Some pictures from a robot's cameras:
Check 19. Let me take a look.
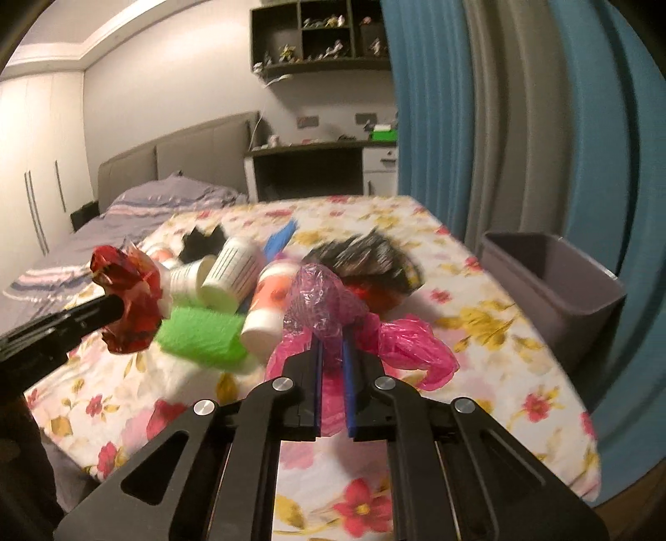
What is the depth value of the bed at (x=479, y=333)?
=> 24.0 centimetres
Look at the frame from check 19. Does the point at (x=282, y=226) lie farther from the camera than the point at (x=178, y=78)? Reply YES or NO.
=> NO
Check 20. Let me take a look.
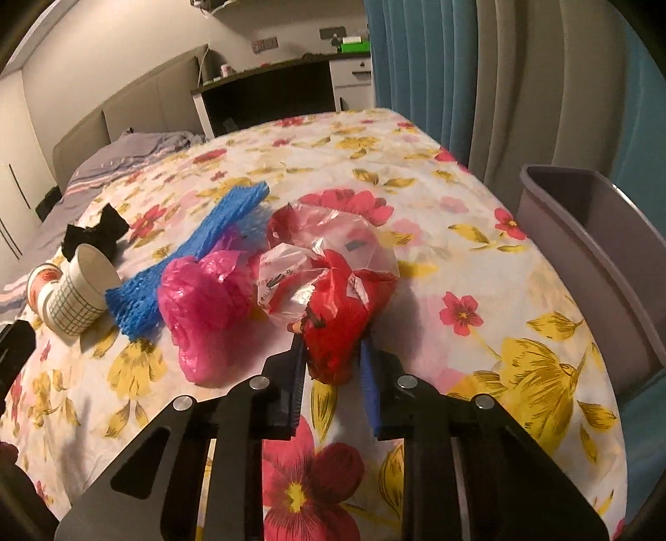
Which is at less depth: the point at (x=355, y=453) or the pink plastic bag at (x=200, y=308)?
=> the point at (x=355, y=453)
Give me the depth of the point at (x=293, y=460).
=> 9.9 centimetres
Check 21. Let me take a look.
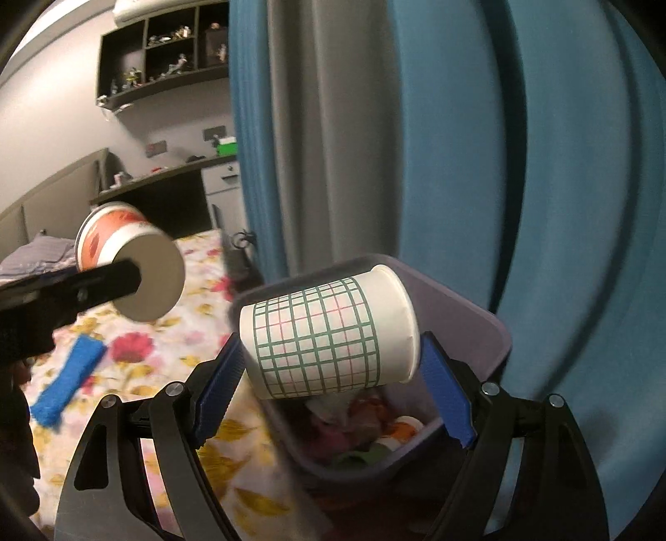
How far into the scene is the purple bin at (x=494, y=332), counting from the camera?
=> 22.2 centimetres
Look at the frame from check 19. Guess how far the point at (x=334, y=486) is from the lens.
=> 12.7 centimetres
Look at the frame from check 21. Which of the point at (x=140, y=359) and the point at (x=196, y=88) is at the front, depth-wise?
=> the point at (x=140, y=359)
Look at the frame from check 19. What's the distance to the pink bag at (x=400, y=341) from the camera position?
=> 13.1 centimetres
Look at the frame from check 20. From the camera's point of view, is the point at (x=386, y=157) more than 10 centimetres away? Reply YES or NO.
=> YES
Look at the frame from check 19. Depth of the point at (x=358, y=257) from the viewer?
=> 25.5 centimetres
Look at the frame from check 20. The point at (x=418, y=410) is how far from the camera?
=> 6.5 centimetres
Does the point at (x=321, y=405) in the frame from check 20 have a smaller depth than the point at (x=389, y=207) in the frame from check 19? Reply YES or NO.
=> YES
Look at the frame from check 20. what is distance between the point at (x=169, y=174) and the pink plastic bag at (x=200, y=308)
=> 42.7 centimetres
